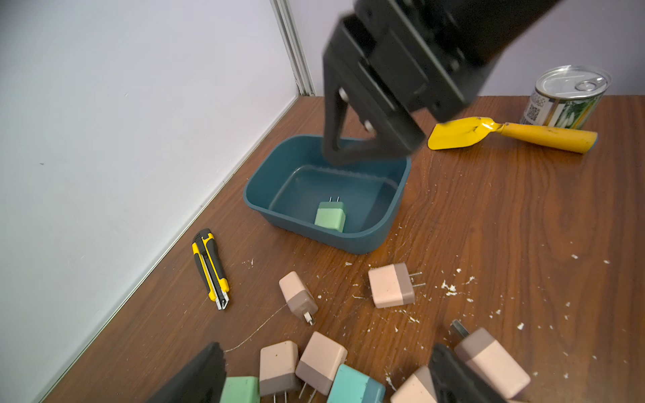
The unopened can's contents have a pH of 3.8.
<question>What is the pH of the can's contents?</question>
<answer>pH 3.8</answer>
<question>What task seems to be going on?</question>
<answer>Sorting plug adapters into a bin</answer>
<question>Depth of the yellow trowel at (506, 129) from the viewer?</question>
<answer>13.3 in</answer>
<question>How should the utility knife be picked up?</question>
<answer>By the handle, away from the blade</answer>
<question>How much more remote from the camera is point (204, 34) than the tin can at (565, 101)?</question>
<answer>5.5 in</answer>
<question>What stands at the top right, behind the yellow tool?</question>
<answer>A tin can</answer>
<question>Between the tin can at (565, 101) and the yellow trowel at (506, 129), how far is it?</question>
<answer>2.5 in</answer>
